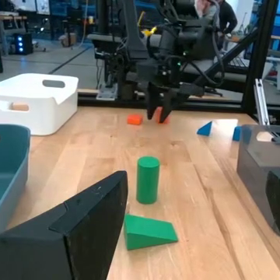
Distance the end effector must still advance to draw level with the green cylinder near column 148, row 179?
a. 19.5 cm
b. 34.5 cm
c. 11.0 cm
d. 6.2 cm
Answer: a
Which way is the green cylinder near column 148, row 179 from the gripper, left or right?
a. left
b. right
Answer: a
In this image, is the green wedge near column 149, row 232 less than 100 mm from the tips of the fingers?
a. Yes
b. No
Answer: b
